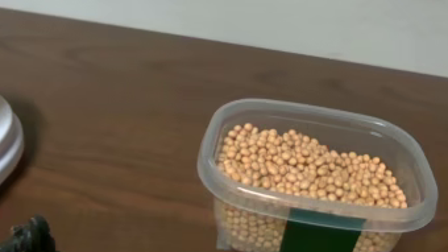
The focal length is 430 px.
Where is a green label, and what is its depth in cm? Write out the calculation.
Location: (316, 247)
Edge pixels: (284, 232), (352, 250)
Apparent size = sqrt((352 - 284)**2 + (250 - 232)**2) = 70 px
Real size ~ 4.6 cm
Distance from the camera = focal length * real size / apparent size = 430 * 4.6 / 70 = 28.3 cm
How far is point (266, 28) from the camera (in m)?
0.612
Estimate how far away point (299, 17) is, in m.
0.602
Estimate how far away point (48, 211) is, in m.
0.311
